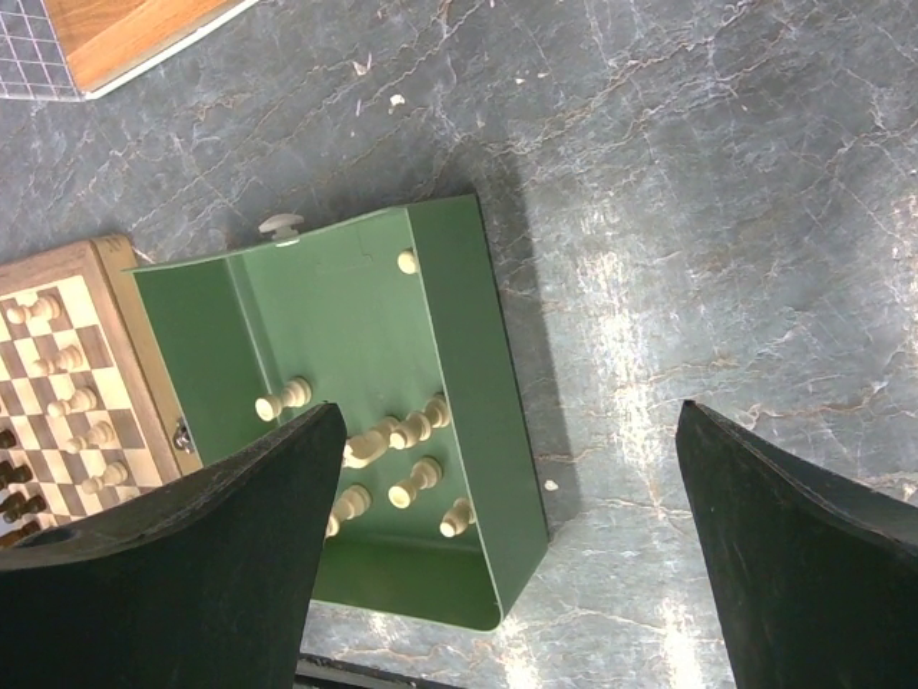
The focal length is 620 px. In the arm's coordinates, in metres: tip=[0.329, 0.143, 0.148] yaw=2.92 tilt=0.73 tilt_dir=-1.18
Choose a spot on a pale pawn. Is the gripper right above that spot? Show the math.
Pale pawn: pixel (428, 472)
Where the gripper would land: (655, 301)
Error right in the picture: about -0.118 m
Error up in the picture: about -0.107 m
Picture right, in the arm's axes = (cos(yaw), sin(yaw)) = (cos(2.92), sin(2.92)) = (-0.976, 0.220)
Picture up, in the arm's axes = (-sin(yaw), cos(yaw)) = (-0.220, -0.976)
Move = error right * picture right + error up * picture up = -0.118 * (-0.976, 0.220) + (-0.107) * (-0.220, -0.976) = (0.139, 0.078) m
Target = tip + move = (0.329, 0.143) + (0.139, 0.078) = (0.468, 0.221) m
Length of the move = sqrt(0.139^2 + 0.078^2) = 0.159 m
Lined up (within 0.02 m)? 0.159 >= 0.02, so no
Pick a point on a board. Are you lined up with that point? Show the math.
Board: pixel (73, 273)
Where the gripper would land: (655, 301)
Error right in the picture: about -0.382 m
Error up in the picture: about -0.012 m (measured in the arm's xy plane; from this camera angle, the point appears above the landing spot)
Picture right, in the arm's axes = (cos(yaw), sin(yaw)) = (cos(2.92), sin(2.92)) = (-0.976, 0.220)
Picture up, in the arm's axes = (-sin(yaw), cos(yaw)) = (-0.220, -0.976)
Move = error right * picture right + error up * picture up = -0.382 * (-0.976, 0.220) + (-0.012) * (-0.220, -0.976) = (0.375, -0.072) m
Target = tip + move = (0.329, 0.143) + (0.375, -0.072) = (0.704, 0.071) m
Length of the move = sqrt(0.375^2 + (-0.072)^2) = 0.382 m
Lined up (within 0.02 m)? 0.382 >= 0.02, so no
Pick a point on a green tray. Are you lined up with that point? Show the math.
Green tray: pixel (306, 307)
Where the gripper would land: (655, 301)
Error right in the picture: about -0.201 m
Error up in the picture: about -0.023 m
Picture right, in the arm's axes = (cos(yaw), sin(yaw)) = (cos(2.92), sin(2.92)) = (-0.976, 0.220)
Picture up, in the arm's axes = (-sin(yaw), cos(yaw)) = (-0.220, -0.976)
Move = error right * picture right + error up * picture up = -0.201 * (-0.976, 0.220) + (-0.023) * (-0.220, -0.976) = (0.201, -0.022) m
Target = tip + move = (0.329, 0.143) + (0.201, -0.022) = (0.530, 0.121) m
Length of the move = sqrt(0.201^2 + (-0.022)^2) = 0.202 m
Lined up (within 0.02 m)? 0.202 >= 0.02, so no
